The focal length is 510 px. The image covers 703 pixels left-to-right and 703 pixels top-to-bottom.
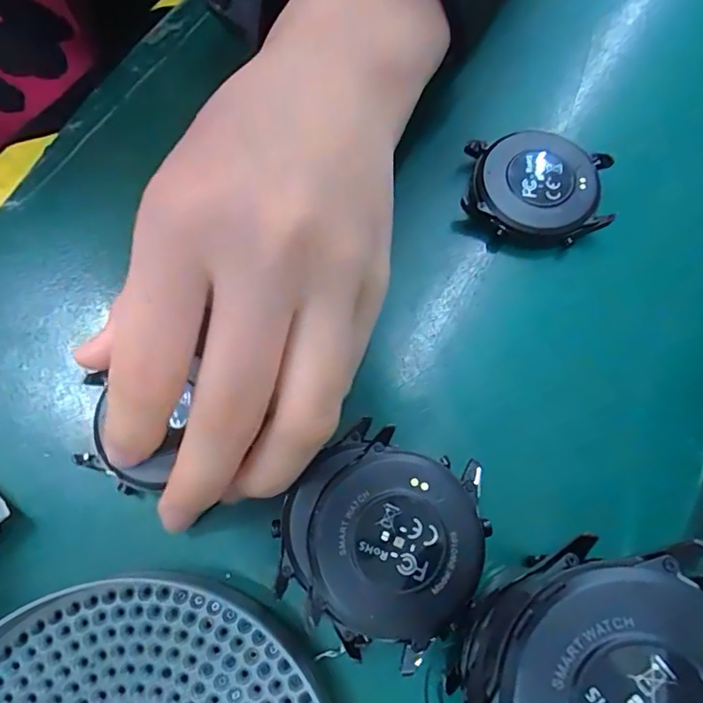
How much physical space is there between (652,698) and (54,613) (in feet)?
0.479

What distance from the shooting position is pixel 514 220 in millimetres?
179

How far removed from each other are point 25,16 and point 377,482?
241 millimetres

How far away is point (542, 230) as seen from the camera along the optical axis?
17.5cm

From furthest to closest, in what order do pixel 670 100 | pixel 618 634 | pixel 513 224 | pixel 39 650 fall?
pixel 670 100 > pixel 513 224 > pixel 39 650 > pixel 618 634

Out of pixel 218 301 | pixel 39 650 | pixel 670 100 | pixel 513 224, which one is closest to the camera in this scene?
pixel 218 301

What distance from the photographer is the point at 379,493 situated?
0.435 ft

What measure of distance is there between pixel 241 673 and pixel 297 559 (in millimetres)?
36

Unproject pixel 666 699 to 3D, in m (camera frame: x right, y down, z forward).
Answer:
(0.047, 0.053, 0.078)

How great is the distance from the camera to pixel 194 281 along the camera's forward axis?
0.390 feet

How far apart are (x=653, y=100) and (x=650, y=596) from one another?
0.521 meters

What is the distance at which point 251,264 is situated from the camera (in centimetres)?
11.6

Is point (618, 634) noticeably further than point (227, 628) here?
No

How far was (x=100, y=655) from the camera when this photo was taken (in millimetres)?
141

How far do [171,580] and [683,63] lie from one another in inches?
21.18

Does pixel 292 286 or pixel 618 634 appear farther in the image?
pixel 292 286

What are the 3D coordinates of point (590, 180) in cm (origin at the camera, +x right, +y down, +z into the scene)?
(8.6, -6.2, 18.6)

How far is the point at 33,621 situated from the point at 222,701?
57 mm

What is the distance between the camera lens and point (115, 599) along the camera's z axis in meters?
0.145

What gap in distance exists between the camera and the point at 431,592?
12.6cm

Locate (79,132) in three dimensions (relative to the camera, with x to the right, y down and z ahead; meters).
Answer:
(-0.107, -0.086, 0.203)

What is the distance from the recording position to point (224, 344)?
0.122m

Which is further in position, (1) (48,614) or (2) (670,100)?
(2) (670,100)
